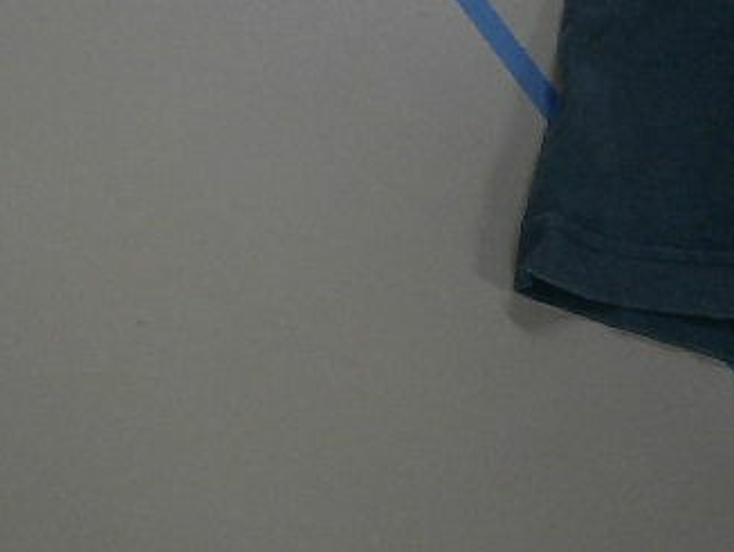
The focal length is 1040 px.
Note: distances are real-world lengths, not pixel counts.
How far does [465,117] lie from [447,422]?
0.112 m

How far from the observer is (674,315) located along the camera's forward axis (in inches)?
15.24

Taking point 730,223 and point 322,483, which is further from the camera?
point 730,223

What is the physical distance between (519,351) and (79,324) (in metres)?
0.155

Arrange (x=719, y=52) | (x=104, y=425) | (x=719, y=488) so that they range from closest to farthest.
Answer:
1. (x=104, y=425)
2. (x=719, y=488)
3. (x=719, y=52)

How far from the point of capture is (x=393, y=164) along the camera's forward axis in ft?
1.262

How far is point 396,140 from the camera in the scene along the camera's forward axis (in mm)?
386

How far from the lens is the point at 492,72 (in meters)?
0.396

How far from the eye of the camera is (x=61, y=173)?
0.367 meters

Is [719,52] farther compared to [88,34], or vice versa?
[719,52]

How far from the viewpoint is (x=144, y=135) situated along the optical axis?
14.72 inches

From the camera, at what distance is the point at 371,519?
362 mm

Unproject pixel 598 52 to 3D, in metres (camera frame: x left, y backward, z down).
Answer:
(-0.087, -0.399, -0.085)

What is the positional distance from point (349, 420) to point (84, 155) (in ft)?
0.439

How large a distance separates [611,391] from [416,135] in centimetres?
11.5

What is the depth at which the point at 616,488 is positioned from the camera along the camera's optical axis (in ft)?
1.229

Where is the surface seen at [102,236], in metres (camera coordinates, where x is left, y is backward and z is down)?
(0.094, -0.366, -0.014)

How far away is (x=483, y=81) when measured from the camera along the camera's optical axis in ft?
1.296

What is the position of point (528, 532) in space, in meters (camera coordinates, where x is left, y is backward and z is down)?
(-0.054, -0.368, 0.087)

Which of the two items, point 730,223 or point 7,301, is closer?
point 7,301

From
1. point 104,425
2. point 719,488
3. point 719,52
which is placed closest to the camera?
point 104,425

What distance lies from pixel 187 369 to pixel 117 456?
0.037 meters

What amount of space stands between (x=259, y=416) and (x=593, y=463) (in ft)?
0.384
